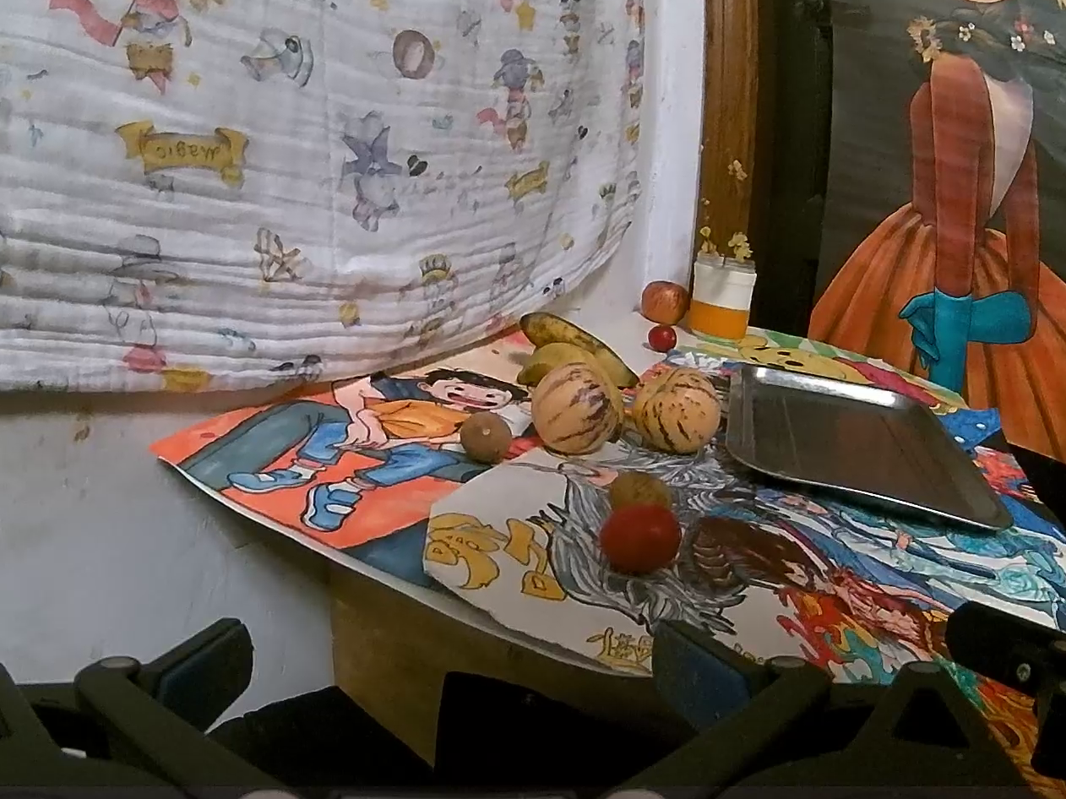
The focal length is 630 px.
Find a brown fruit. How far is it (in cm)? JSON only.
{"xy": [486, 438], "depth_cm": 33.3}
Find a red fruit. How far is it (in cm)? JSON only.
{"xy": [640, 537], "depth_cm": 23.7}
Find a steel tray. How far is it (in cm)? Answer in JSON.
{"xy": [875, 446], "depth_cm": 41.5}
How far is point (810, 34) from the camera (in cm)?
73.8
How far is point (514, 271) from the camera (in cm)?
52.1
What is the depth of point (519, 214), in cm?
49.2
